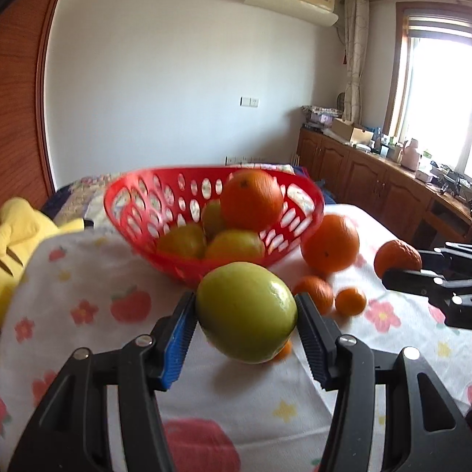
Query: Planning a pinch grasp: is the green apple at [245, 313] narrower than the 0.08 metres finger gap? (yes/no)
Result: yes
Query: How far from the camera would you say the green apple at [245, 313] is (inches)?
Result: Its depth is about 3.7 inches.
